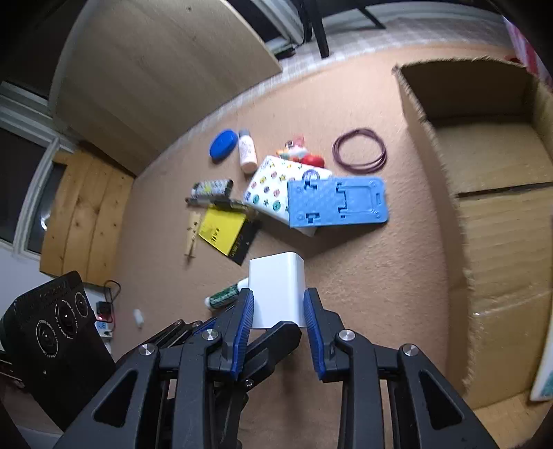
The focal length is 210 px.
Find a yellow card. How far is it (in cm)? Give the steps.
Location: (219, 229)
Edge pixels: (211, 244), (228, 211)
Apparent span = sqrt((228 - 211)**2 + (244 - 211)**2) = 37 px
Physical span ~ 4.5 cm
Distance = focal length * physical span / apparent span = 210 * 4.5 / 37 = 25.5 cm
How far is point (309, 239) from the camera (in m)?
0.182
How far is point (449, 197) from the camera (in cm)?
7.9
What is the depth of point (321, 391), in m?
0.138
